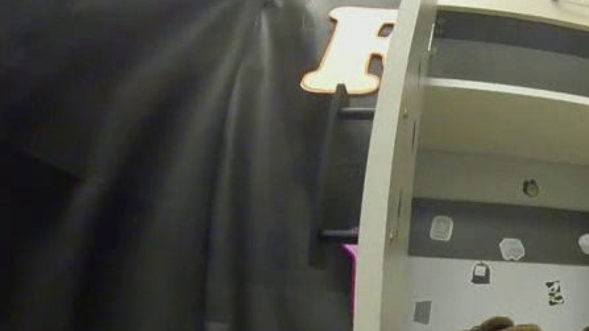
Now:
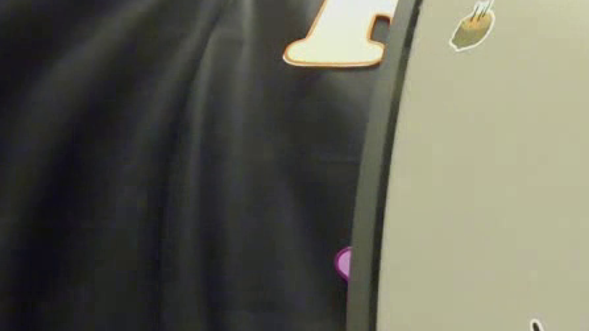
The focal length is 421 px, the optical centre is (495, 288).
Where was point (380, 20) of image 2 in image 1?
[374, 57]
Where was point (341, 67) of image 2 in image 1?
[347, 94]
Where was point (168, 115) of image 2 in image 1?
[209, 126]
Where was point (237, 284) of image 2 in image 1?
[261, 262]
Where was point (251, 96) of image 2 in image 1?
[271, 118]
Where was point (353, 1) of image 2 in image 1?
[353, 42]
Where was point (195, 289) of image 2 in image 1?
[226, 265]
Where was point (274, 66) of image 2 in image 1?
[290, 94]
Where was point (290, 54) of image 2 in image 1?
[306, 82]
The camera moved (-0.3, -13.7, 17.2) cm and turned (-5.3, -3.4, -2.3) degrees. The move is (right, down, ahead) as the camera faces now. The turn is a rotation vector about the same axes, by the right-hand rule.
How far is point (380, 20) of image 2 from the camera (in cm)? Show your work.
In image 1: (374, 57)
Lens distortion: too large to triangulate
Depth by eye: about 55.8 cm
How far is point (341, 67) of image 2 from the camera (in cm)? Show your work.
In image 1: (347, 94)
Lens distortion: too large to triangulate
Depth by eye: about 56.2 cm
